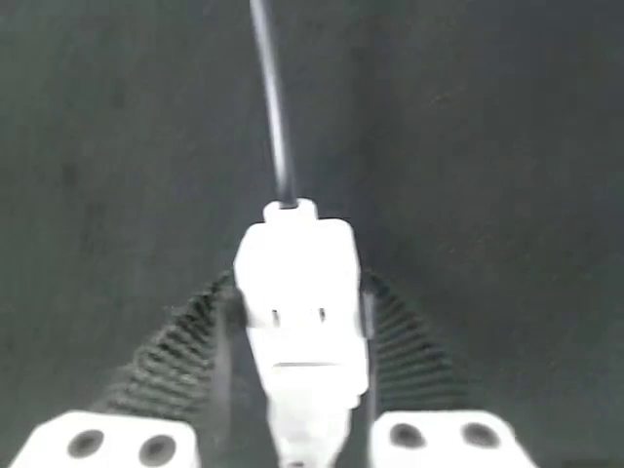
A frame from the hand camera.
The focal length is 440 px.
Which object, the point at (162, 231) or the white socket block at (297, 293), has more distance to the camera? point at (162, 231)
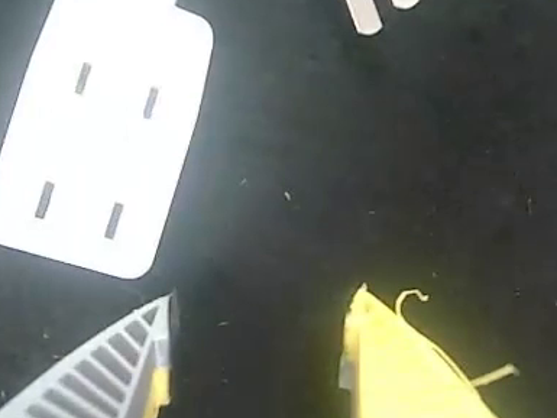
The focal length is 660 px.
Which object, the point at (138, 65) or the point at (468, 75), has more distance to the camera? point at (468, 75)
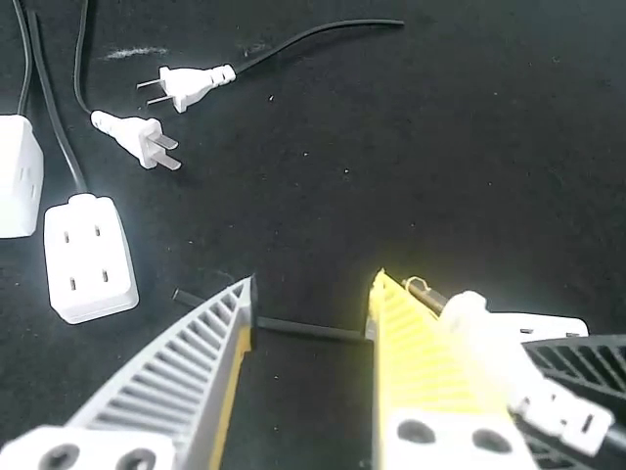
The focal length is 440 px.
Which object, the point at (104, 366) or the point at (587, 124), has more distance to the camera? point at (587, 124)
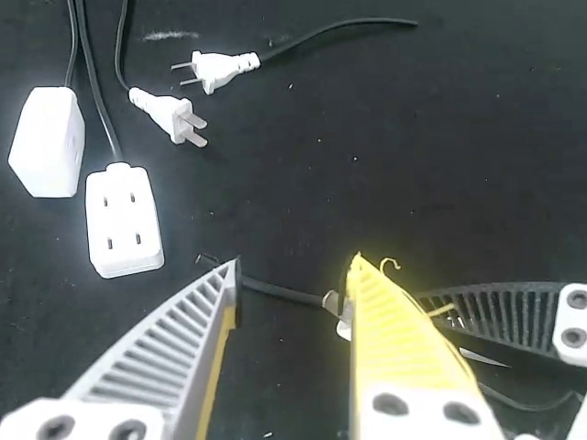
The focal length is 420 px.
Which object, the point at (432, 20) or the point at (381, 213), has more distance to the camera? point at (432, 20)
